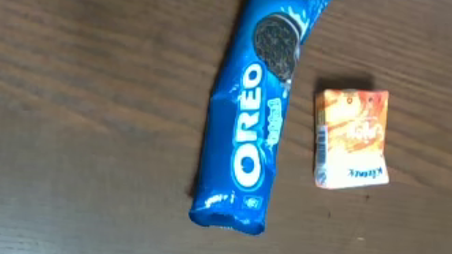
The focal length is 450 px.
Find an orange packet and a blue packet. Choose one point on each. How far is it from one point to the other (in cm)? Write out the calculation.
Orange packet: at (351, 108), depth ≈ 33.1 cm
Blue packet: at (287, 3), depth ≈ 31.0 cm
Offset in the image plane ≈ 8.7 cm
Depth offset = 33.1 − 31.0 = 2.1 cm
Straight-line distance = √(offset in the image plane² + depth offset²) = √(8.7² + 2.1²) = 8.9 cm
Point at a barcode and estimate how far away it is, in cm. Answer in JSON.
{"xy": [320, 129], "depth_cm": 33.8}
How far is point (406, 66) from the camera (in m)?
0.38
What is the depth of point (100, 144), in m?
0.31
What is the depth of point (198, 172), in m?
0.33
